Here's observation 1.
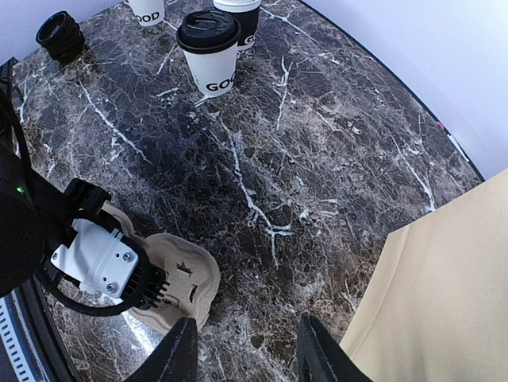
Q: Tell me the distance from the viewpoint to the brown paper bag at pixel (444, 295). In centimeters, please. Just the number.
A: 15.3
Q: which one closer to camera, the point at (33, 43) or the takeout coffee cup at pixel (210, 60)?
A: takeout coffee cup at pixel (210, 60)
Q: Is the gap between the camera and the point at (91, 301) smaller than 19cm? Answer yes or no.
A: no
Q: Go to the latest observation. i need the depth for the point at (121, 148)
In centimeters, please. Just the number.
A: 38.3
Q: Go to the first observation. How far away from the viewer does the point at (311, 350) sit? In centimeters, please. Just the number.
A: 7.5
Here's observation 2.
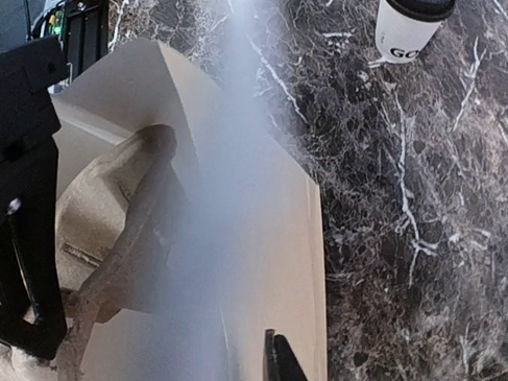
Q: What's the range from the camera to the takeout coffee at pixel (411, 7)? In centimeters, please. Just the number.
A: 31.0
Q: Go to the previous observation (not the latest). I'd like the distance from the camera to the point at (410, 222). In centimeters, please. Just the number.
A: 34.1
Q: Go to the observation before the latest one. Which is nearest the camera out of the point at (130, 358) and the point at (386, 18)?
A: point at (130, 358)
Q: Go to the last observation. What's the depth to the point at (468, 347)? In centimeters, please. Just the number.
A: 33.1
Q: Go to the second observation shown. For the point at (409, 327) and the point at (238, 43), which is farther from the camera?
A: point at (238, 43)
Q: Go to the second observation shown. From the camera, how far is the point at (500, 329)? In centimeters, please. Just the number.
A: 33.0
